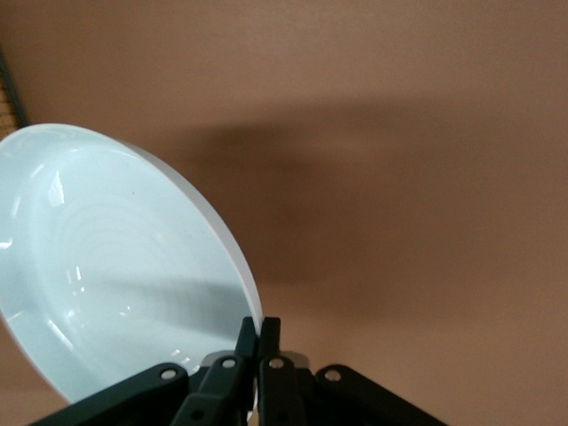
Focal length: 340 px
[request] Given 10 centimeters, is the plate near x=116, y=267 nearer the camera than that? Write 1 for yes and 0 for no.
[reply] 0
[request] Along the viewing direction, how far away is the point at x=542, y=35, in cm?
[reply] I'd estimate 31.1 centimeters.
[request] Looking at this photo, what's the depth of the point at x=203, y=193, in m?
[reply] I'd estimate 0.404 meters.
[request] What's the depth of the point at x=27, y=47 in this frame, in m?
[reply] I'd say 0.351 meters.
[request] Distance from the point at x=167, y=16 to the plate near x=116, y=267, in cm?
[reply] Estimated: 25.6 centimeters.
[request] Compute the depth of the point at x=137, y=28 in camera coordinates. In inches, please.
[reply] It's roughly 13.2 inches from the lens.
